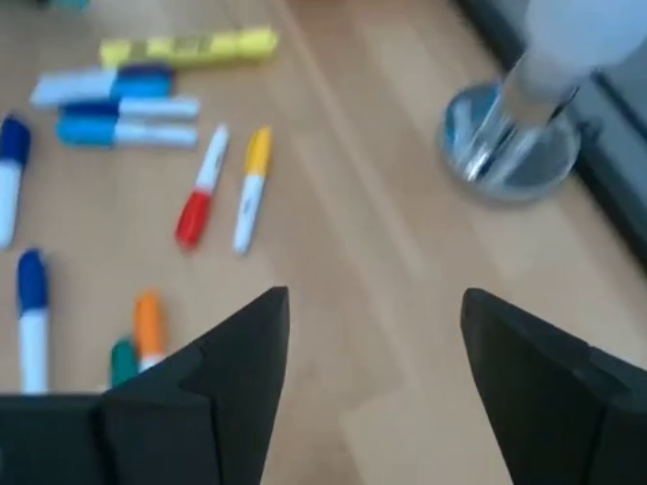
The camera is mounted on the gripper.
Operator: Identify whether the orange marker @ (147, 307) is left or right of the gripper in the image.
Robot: Left
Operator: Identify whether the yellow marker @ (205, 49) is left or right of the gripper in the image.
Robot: Left
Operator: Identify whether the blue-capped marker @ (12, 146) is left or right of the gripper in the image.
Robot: Left
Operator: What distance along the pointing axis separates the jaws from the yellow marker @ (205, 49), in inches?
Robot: 9.7 inches
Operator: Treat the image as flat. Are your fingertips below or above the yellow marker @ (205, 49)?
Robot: Below
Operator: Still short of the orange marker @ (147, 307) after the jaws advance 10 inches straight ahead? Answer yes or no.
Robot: No
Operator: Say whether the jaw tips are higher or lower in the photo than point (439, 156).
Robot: Lower
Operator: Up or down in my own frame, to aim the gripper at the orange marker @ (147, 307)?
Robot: Down
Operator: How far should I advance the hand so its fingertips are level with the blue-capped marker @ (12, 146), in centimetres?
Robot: 17.6 centimetres
